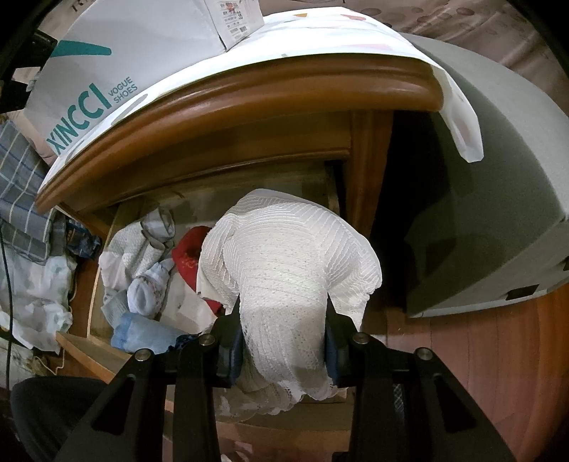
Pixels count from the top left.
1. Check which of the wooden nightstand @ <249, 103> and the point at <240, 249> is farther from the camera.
the point at <240, 249>
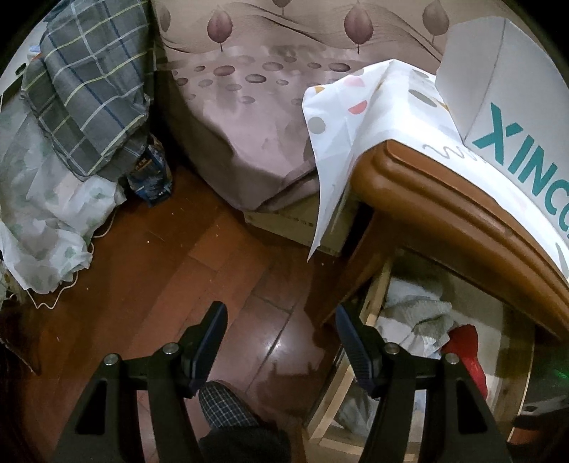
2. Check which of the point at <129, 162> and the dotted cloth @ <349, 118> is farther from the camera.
the point at <129, 162>
